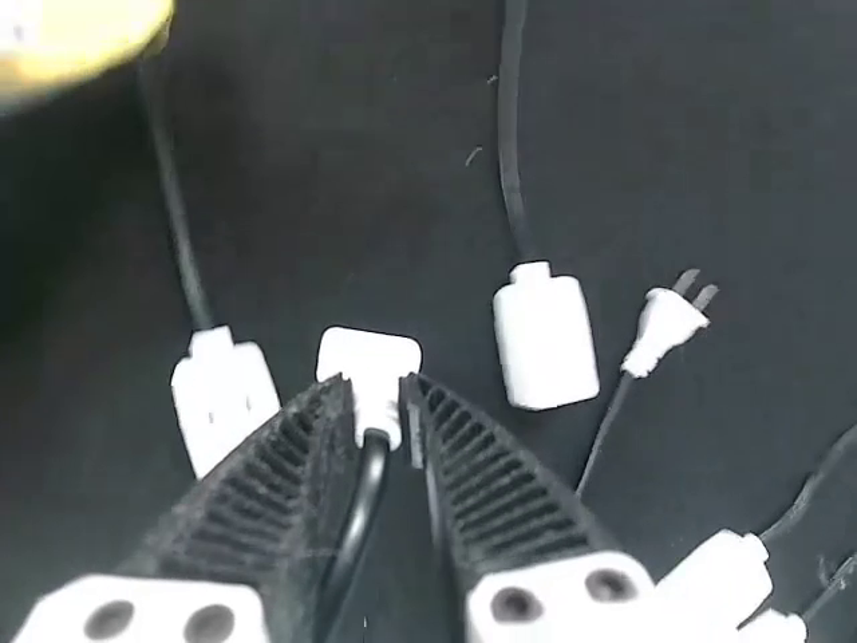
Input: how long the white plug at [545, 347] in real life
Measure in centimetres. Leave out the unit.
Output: 5.8
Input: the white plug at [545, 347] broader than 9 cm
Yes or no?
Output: no
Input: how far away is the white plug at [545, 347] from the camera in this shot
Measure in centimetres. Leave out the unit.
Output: 23.7
